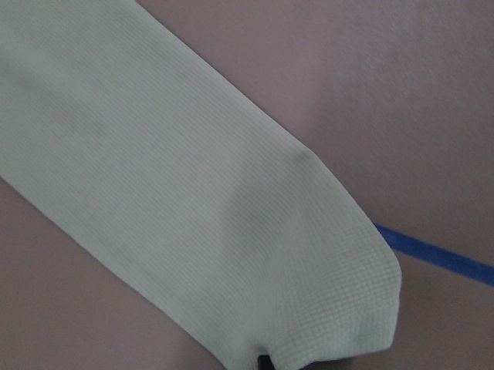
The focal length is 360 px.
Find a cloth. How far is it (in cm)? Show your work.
Pixel: (129, 142)
Opposite edges: (113, 271), (254, 105)
Apparent size = √((254 − 113)² + (271 − 105)²) = 218 px
Actual size ≈ 13.7 cm
Distance = focal length × actual size / apparent size = 360 × 13.7 / 218 = 22.6 cm
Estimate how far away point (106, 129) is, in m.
0.23
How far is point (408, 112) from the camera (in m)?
0.20
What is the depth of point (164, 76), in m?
0.23
